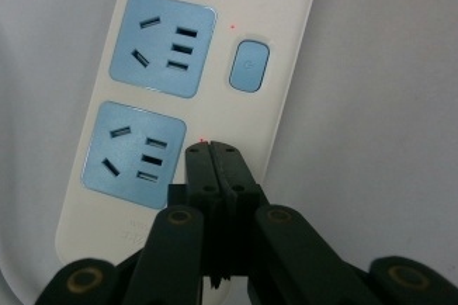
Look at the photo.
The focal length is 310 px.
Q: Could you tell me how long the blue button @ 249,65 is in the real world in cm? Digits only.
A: 1.8
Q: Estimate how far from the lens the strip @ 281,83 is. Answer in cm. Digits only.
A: 11.2
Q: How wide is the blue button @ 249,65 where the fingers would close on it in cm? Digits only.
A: 1.2
